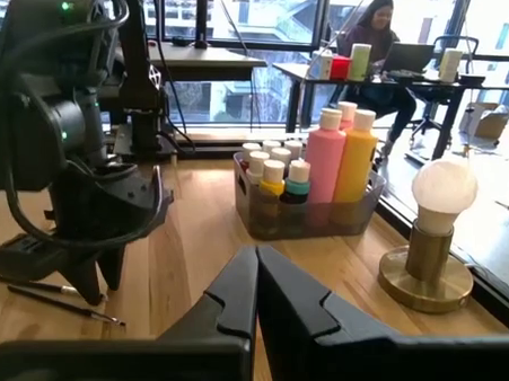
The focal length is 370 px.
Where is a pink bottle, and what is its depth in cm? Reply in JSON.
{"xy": [325, 143], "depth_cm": 48.2}
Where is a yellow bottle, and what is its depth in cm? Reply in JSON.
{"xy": [360, 144], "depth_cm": 48.7}
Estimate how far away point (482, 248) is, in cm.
206.9
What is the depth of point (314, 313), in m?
0.066
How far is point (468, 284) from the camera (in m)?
0.395
